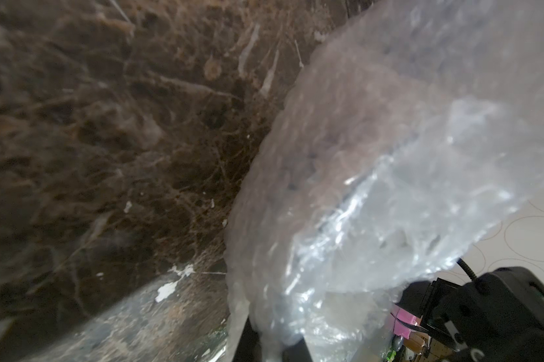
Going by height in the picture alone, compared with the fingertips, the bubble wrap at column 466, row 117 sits higher.
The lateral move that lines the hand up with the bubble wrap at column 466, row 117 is 0.040 metres right.
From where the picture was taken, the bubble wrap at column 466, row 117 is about 0.045 metres away.
